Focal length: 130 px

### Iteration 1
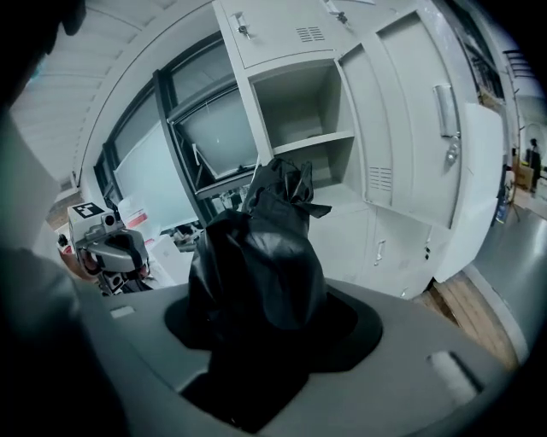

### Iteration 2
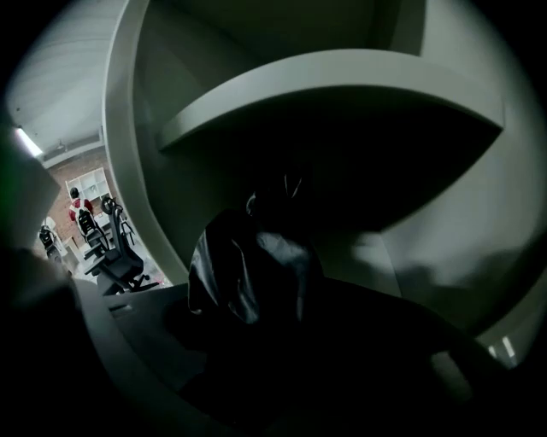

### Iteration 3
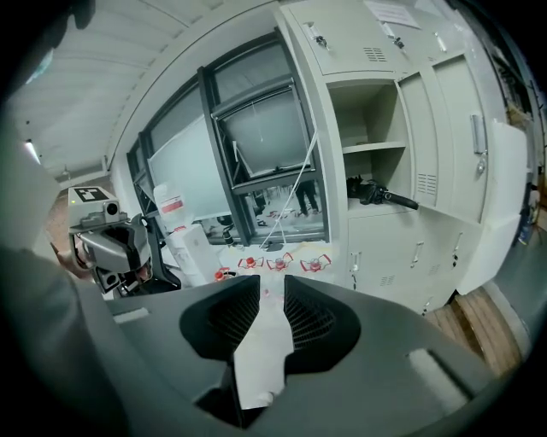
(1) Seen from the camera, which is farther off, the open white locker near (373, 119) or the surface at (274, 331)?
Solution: the surface at (274, 331)
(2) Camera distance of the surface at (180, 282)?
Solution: ~1.019 metres
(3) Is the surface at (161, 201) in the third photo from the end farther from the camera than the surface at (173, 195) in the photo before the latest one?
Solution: yes
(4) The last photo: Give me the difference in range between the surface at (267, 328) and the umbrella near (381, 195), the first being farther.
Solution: ~0.267 metres
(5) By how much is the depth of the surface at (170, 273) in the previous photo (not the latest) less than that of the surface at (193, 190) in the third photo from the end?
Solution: 1.023 metres
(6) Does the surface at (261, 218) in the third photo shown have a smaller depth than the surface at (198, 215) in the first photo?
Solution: no
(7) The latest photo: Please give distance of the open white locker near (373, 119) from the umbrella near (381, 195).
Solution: ~0.446 metres
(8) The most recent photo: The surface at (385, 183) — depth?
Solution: ~0.510 metres
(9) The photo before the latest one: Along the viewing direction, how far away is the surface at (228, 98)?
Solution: ~0.054 metres
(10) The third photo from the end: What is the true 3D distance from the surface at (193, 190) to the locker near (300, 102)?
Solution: ~1.167 metres
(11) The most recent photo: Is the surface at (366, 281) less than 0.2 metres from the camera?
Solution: no
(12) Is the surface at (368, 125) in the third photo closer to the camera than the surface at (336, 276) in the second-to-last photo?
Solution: no
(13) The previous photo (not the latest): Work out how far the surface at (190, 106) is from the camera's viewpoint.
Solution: ~0.062 metres
